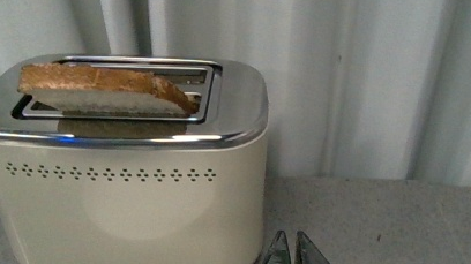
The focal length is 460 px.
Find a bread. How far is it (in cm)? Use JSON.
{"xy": [80, 89], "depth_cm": 29.3}
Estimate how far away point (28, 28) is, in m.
0.501
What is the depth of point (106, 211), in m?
0.388
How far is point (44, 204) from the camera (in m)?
0.388
